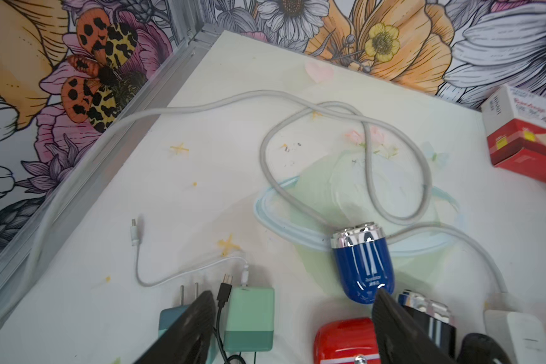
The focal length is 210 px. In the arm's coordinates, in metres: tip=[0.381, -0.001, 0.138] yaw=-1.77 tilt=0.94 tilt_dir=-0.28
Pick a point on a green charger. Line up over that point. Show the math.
Green charger: at (250, 317)
Where the gripper would land: (281, 300)
Error right in the image ≈ -0.028 m
Error up in the image ≈ -0.013 m
Image right, in the arm's axes = (cos(yaw), sin(yaw)) = (cos(-1.77), sin(-1.77)) = (-0.198, -0.980)
Image up, in the arm's axes = (-sin(yaw), cos(yaw)) = (0.980, -0.198)
Move = error right × image right + error up × image up = -0.028 × (-0.198, -0.980) + (-0.013) × (0.980, -0.198) = (-0.007, 0.030) m
Target = tip + move = (0.381, -0.001) + (-0.007, 0.030) = (0.374, 0.029) m
Length of the move = √((-0.007)² + 0.030²) = 0.031 m
Lined up to begin with (within 0.02 m)? 0.031 ≥ 0.02, so no
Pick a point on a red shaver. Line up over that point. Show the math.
Red shaver: at (347, 347)
Where the gripper would land: (281, 300)
Error right in the image ≈ 0.055 m
Error up in the image ≈ -0.034 m
Image right, in the arm's axes = (cos(yaw), sin(yaw)) = (cos(-1.77), sin(-1.77)) = (-0.198, -0.980)
Image up, in the arm's axes = (-sin(yaw), cos(yaw)) = (0.980, -0.198)
Move = error right × image right + error up × image up = 0.055 × (-0.198, -0.980) + (-0.034) × (0.980, -0.198) = (-0.044, -0.047) m
Target = tip + move = (0.381, -0.001) + (-0.044, -0.047) = (0.337, -0.048) m
Length of the move = √((-0.044)² + (-0.047)²) = 0.064 m
Lined up to begin with (within 0.02 m)? 0.064 ≥ 0.02, so no
